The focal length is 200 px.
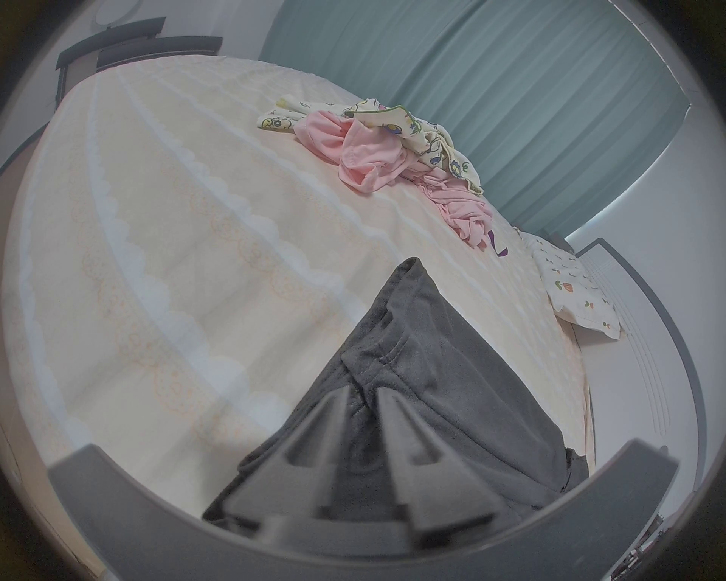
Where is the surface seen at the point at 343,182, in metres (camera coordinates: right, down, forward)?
(-0.021, -0.119, 0.200)

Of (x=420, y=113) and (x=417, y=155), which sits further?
(x=420, y=113)

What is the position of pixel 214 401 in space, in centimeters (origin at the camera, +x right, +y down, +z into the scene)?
(-6.2, 4.7, 6.4)

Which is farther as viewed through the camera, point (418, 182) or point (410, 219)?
point (418, 182)

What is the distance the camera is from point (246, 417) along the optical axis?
2.68 inches

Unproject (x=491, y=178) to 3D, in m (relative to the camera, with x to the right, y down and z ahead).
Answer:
(0.923, -0.800, 1.126)

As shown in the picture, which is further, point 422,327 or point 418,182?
point 418,182

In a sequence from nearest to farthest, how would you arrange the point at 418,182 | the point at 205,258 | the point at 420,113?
1. the point at 205,258
2. the point at 418,182
3. the point at 420,113

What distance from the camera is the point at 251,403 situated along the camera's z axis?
0.072 m

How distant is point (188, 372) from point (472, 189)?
42.3cm

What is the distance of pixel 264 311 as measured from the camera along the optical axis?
0.318ft

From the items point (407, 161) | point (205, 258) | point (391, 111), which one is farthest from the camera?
point (407, 161)

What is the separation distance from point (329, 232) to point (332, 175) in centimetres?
9.6

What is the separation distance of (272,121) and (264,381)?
0.287 meters

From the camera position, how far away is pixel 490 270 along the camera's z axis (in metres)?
0.306

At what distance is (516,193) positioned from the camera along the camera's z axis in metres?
1.093

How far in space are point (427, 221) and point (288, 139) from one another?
215mm

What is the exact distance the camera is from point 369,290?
0.469 feet

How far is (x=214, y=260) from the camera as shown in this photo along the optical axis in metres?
0.093

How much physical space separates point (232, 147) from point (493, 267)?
1.402 feet

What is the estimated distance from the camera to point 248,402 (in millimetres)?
72

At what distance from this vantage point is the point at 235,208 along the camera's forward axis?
11.6 cm

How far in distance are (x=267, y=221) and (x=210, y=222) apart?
39 millimetres
